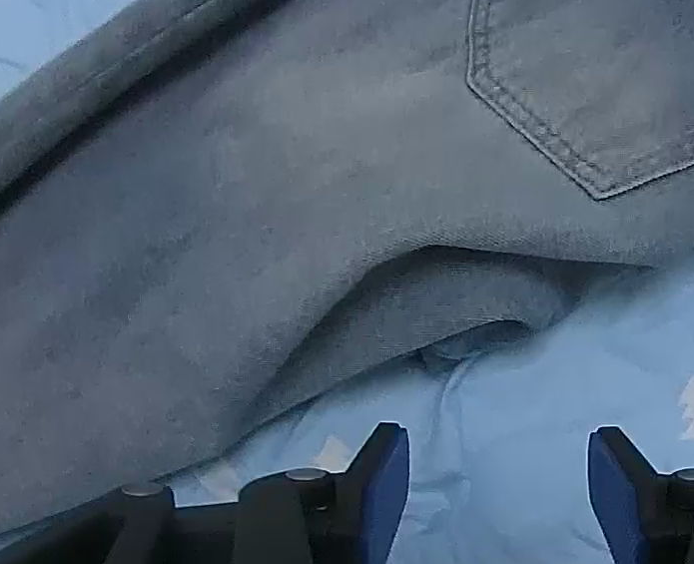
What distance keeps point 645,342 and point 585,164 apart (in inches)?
3.24

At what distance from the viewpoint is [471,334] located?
0.30 m

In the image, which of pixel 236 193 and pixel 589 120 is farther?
pixel 236 193

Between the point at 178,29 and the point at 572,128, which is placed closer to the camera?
the point at 572,128

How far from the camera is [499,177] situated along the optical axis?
0.26 meters

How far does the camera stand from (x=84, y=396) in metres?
0.32

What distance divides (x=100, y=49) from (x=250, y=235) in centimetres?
12.1

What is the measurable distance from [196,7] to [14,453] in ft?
0.74

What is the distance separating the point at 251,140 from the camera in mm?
303

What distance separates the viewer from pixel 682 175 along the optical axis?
24.3 centimetres

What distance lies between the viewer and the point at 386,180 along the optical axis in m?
0.27

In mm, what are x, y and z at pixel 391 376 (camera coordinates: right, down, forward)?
(18, 39, 310)

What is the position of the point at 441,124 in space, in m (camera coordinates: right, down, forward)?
(0.035, -0.060, 0.276)

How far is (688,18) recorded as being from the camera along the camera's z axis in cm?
24.5

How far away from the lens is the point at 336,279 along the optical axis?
0.871 ft

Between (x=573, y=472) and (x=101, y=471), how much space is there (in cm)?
20.6

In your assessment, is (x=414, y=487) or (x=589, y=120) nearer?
(x=589, y=120)

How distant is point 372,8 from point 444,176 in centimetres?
9.9

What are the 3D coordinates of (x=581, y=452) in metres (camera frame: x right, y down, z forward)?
(0.092, 0.070, 0.283)

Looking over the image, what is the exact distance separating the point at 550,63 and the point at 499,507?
0.582ft

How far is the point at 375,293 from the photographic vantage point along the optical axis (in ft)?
0.90
